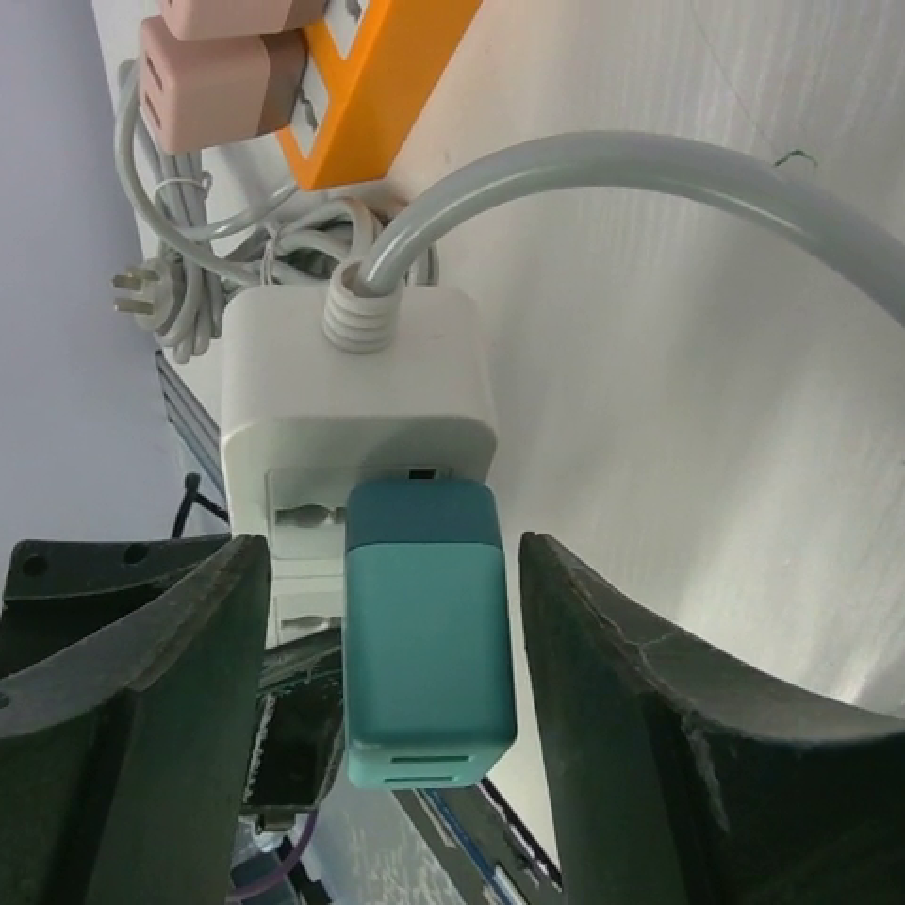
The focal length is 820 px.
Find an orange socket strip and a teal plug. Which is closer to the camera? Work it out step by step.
Orange socket strip: at (383, 51), depth ≈ 22.9 cm
Teal plug: at (428, 668), depth ≈ 12.8 cm
Depths: 12.8 < 22.9
Answer: teal plug
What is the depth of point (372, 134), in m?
0.268
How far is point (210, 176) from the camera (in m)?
0.423
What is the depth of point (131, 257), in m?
0.744
